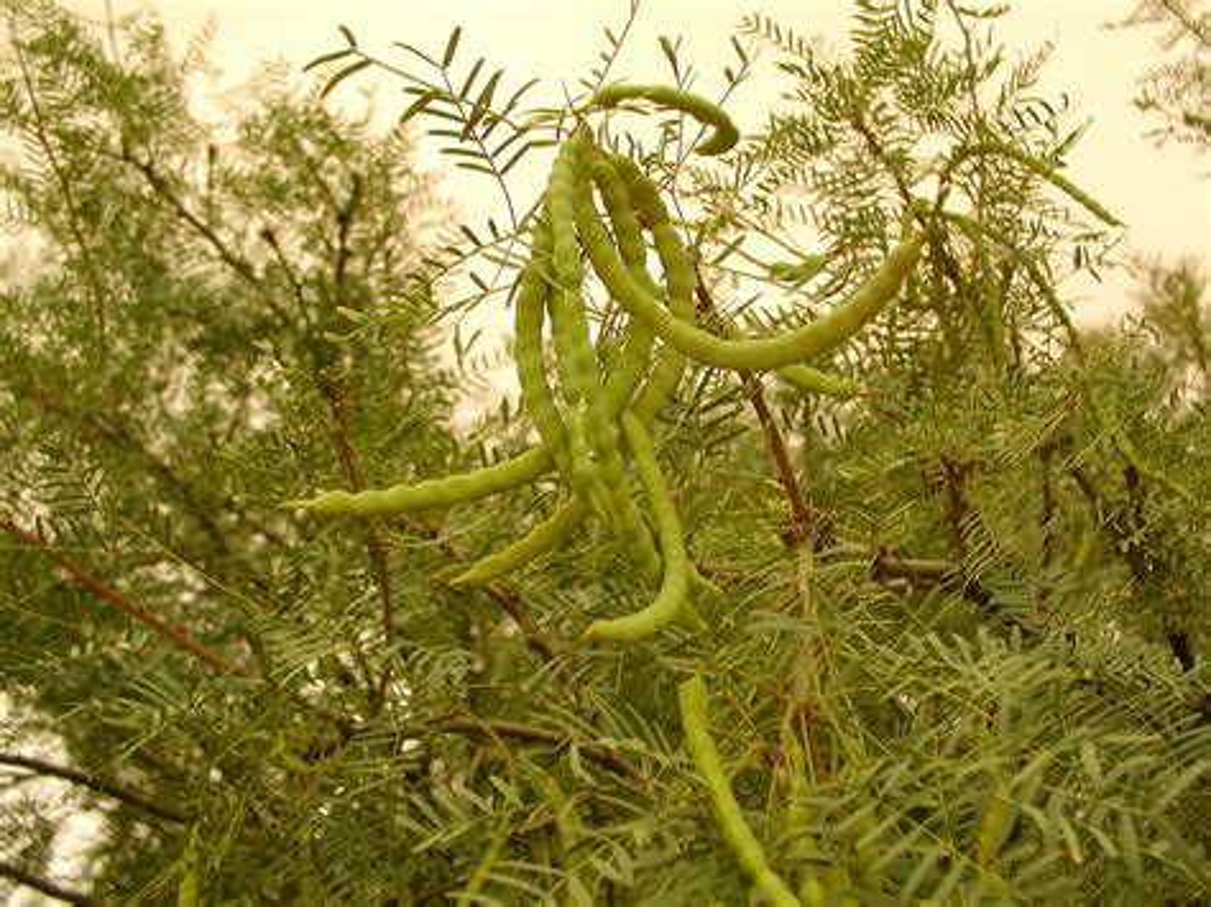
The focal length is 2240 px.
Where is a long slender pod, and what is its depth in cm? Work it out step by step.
Pixel: (571, 315)
Edge pixels: (563, 144), (583, 494)
Apparent size = sqrt((583 - 563)^2 + (494 - 144)^2) = 351 px
Actual size: about 11.2 cm
Depth = focal length * actual size / apparent size = 2240 * 11.2 / 351 = 71.5 cm
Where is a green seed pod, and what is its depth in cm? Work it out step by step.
Pixel: (762, 346)
Edge pixels: (614, 297), (875, 315)
Apparent size = sqrt((875 - 614)^2 + (315 - 297)^2) = 262 px
Actual size: about 8.1 cm
Depth = focal length * actual size / apparent size = 2240 * 8.1 / 262 = 69.3 cm
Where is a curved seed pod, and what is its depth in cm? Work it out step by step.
Pixel: (583, 361)
Edge pixels: (568, 141), (650, 576)
Apparent size = sqrt((650 - 568)^2 + (576 - 141)^2) = 443 px
Actual size: about 14.2 cm
Depth = focal length * actual size / apparent size = 2240 * 14.2 / 443 = 71.8 cm
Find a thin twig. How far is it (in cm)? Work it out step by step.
Pixel: (525, 734)
Edge pixels: (399, 729), (642, 775)
Apparent size = sqrt((642 - 399)^2 + (775 - 729)^2) = 247 px
Actual size: about 9.5 cm
Depth = focal length * actual size / apparent size = 2240 * 9.5 / 247 = 86.2 cm
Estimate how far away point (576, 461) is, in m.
0.714
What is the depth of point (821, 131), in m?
1.186
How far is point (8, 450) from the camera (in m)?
1.136
